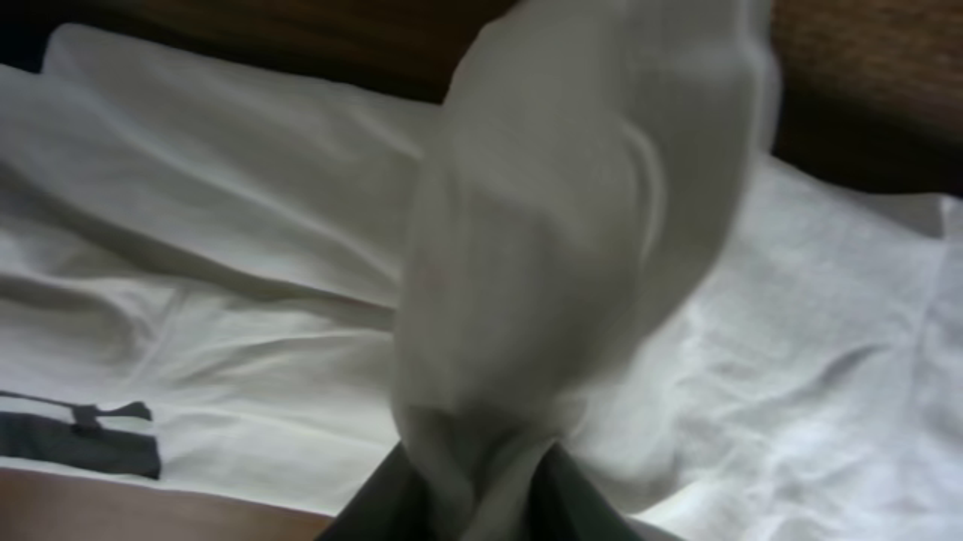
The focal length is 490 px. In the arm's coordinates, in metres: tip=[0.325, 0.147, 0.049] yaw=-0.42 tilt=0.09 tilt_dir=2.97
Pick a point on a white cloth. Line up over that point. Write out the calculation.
White cloth: pixel (771, 429)
Going straight down, the gripper lands at: (492, 315)
Error right in the image ≈ 0.085 m
Error up in the image ≈ -0.035 m
Image right, in the arm's axes = (cos(yaw), sin(yaw)) = (cos(-0.42), sin(-0.42)) = (0.913, -0.408)
Image up, in the arm's axes = (-sin(yaw), cos(yaw)) = (0.408, 0.913)
Move = error right × image right + error up × image up = 0.085 × (0.913, -0.408) + (-0.035) × (0.408, 0.913) = (0.063, -0.067) m
Goal = tip + move = (0.325, 0.147) + (0.063, -0.067) = (0.388, 0.080) m
Length of the move = √(0.063² + (-0.067)²) = 0.092 m
Already lined up (within 0.02 m)? 0.092 ≥ 0.02, so no
